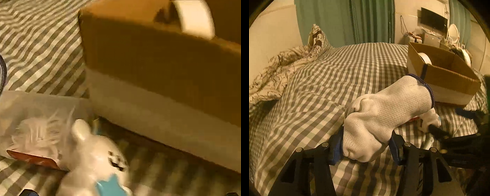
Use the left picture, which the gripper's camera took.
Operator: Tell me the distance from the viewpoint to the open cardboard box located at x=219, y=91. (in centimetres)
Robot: 10.1
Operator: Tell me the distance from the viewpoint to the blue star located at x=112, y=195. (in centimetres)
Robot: 12.4
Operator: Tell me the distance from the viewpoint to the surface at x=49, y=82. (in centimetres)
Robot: 24.8
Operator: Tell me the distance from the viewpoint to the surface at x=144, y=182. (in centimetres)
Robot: 15.6
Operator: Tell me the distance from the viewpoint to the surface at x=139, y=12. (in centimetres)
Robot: 19.1
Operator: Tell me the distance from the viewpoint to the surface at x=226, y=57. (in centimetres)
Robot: 8.9
